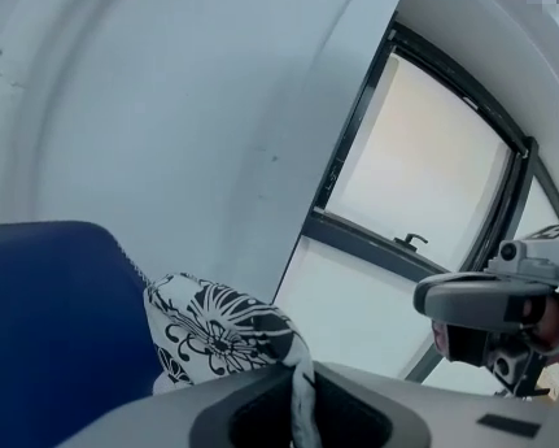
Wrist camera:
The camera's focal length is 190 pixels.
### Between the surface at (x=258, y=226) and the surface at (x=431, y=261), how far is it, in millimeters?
766 millimeters

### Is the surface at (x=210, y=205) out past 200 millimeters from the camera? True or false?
True.

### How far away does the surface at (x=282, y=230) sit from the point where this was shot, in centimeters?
Around 35.9 centimeters.

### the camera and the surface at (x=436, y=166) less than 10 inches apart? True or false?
False.

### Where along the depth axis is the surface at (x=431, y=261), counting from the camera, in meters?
It's roughly 0.683 meters from the lens.

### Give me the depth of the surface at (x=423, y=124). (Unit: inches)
The depth is 25.3 inches.

